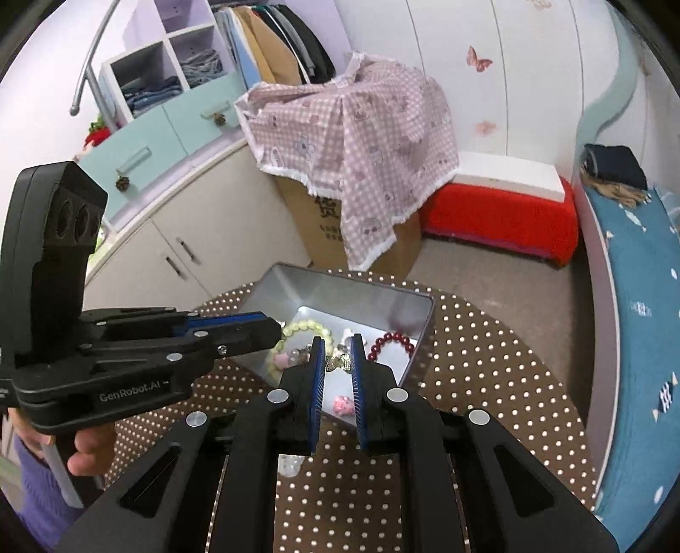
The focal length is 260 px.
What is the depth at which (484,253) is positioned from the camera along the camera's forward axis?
1.146m

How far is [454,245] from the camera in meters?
1.244

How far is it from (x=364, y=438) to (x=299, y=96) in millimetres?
1122

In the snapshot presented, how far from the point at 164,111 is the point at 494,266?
1.519 metres

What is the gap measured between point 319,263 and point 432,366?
113.5 centimetres

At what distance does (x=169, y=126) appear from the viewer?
0.666 metres

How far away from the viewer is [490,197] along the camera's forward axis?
915 millimetres

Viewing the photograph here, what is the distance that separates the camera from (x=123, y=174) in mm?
592

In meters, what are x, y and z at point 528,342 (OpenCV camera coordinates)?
(0.751, 0.227, 0.797)

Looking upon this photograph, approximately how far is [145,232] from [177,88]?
1.829 feet

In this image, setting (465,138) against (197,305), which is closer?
(197,305)

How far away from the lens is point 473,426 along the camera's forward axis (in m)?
0.060

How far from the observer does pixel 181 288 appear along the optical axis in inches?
31.20

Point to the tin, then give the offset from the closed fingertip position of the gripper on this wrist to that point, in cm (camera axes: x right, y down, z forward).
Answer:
(340, 286), offset (0.3, -3.4, 7.5)

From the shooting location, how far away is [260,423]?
6.6 centimetres

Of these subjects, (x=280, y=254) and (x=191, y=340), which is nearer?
(x=191, y=340)

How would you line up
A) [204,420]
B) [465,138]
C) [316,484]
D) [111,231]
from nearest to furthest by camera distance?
[204,420]
[316,484]
[111,231]
[465,138]

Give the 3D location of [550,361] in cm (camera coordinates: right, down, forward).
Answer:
(80.6, 29.1, 70.6)

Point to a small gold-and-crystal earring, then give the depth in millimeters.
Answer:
(338,363), 211 millimeters
